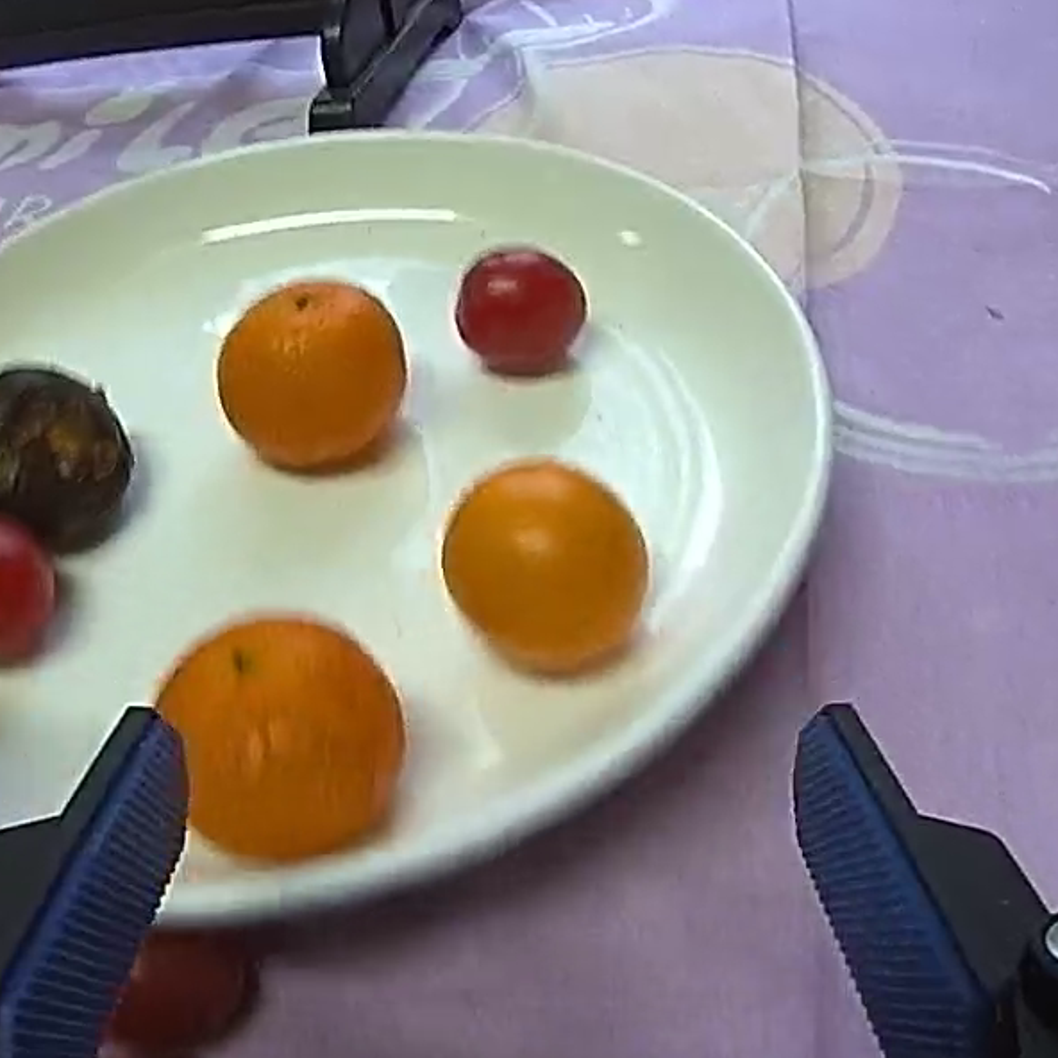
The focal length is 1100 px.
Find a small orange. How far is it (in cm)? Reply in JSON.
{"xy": [542, 560], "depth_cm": 19.6}
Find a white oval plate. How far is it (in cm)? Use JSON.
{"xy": [690, 397], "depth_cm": 26.0}
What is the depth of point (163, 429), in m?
0.283
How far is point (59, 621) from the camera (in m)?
0.236
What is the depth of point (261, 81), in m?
0.452
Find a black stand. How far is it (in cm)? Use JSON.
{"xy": [374, 11], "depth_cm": 41.1}
